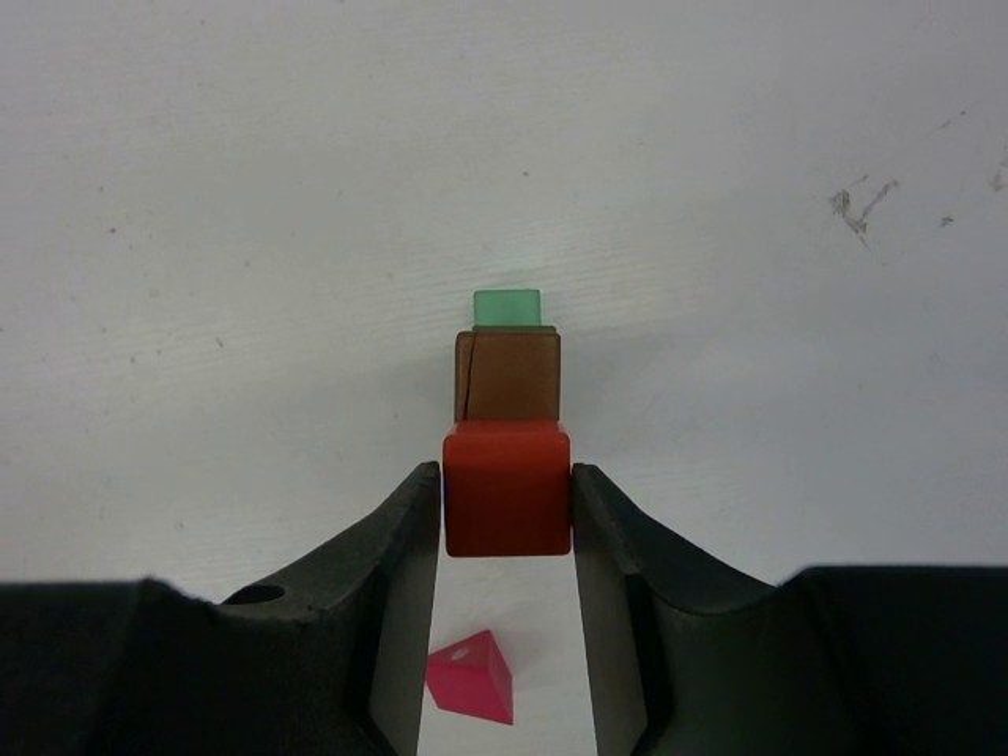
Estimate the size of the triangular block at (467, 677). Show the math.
Real span ≈ 3.8 cm
Edges: (453, 644), (486, 719)
Apparent span = sqrt((486 - 453)^2 + (719 - 644)^2) = 82 px
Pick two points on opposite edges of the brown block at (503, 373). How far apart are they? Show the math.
Real span ≈ 2.8 cm
Edges: (455, 374), (559, 373)
Apparent span = sqrt((559 - 455)^2 + (374 - 373)^2) = 104 px
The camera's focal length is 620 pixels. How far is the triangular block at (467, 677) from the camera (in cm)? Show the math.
Depth = focal length * real span / apparent span = 620 * 3.8 / 82 = 28.7 cm
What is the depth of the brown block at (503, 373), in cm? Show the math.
Depth = focal length * real span / apparent span = 620 * 2.8 / 104 = 16.7 cm
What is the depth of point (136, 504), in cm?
30.5
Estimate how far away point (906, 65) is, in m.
0.299
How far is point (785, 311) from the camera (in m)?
0.307
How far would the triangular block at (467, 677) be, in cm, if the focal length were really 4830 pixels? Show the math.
Depth = focal length * real span / apparent span = 4830 * 3.8 / 82 = 223.8 cm
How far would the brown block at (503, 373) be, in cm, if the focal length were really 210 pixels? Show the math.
Depth = focal length * real span / apparent span = 210 * 2.8 / 104 = 5.7 cm
